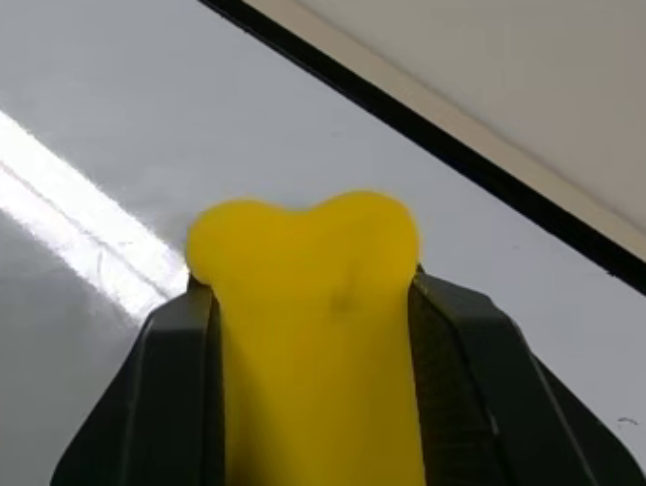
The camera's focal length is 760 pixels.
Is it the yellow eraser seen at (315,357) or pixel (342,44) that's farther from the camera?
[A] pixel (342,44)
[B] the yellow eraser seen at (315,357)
[A]
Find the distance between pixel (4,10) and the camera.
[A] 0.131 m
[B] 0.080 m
[A]
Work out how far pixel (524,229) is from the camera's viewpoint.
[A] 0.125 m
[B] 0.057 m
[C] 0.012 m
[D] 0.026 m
[A]
